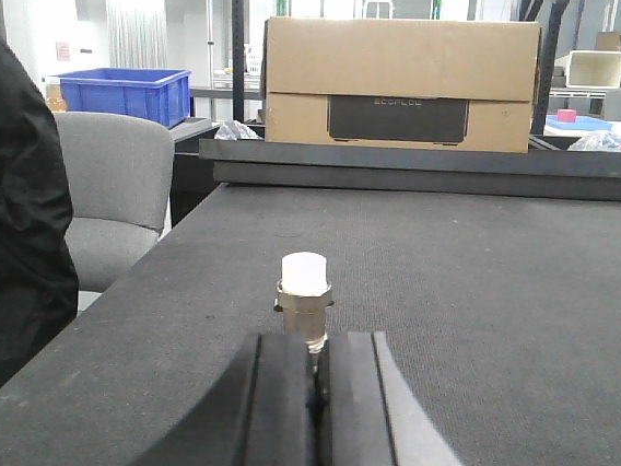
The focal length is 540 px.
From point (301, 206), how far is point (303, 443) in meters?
0.78

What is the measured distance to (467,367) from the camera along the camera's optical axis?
43.0 cm

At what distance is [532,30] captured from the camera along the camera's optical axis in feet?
2.96

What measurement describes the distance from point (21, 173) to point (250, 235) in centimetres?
30.1

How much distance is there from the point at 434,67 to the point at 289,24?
0.25 m

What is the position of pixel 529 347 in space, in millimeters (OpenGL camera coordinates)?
(184, -96, -464)

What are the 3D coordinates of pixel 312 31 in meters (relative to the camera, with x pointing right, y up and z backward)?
(0.003, 0.328, -0.871)

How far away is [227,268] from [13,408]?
0.27m

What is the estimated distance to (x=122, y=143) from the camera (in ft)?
3.69

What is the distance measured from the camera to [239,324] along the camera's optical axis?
19.13 inches

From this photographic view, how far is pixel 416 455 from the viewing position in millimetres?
75

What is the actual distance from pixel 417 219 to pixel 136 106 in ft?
2.90

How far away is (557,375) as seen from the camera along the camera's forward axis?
1.391 feet

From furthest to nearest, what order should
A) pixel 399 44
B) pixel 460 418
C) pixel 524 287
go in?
pixel 399 44 > pixel 524 287 > pixel 460 418

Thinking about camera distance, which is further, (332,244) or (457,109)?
(457,109)

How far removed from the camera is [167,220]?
4.111ft

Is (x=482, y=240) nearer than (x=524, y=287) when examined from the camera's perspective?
No

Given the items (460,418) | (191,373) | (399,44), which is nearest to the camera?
(460,418)

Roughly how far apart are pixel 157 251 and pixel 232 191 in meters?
0.28

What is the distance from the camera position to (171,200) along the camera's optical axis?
126.7cm

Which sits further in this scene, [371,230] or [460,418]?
[371,230]

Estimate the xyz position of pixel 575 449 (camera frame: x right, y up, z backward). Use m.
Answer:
(0.165, -0.134, -0.346)

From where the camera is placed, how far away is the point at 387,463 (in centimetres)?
7.3
